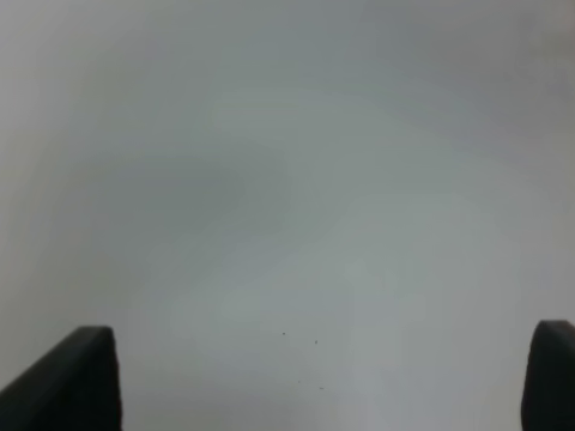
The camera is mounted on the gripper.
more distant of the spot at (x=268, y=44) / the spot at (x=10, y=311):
the spot at (x=268, y=44)
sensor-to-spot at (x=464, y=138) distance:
42cm
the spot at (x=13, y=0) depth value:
46cm
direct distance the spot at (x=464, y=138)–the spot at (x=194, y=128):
16cm
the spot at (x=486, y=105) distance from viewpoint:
43cm
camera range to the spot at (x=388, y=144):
42cm
